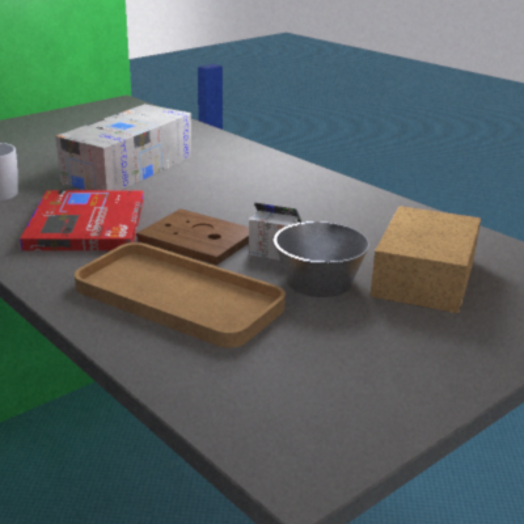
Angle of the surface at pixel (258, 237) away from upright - 0°
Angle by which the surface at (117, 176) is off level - 90°
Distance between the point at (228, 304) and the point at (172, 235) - 9 in
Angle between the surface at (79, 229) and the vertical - 90°
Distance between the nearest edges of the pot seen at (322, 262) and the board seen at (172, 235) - 4 in
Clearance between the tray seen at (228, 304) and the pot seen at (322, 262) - 1 in
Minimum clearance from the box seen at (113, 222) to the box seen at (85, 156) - 1 in
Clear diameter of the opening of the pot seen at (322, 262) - 5 in
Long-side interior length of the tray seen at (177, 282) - 11 in
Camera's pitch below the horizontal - 27°
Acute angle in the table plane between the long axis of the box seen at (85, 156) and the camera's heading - 31°
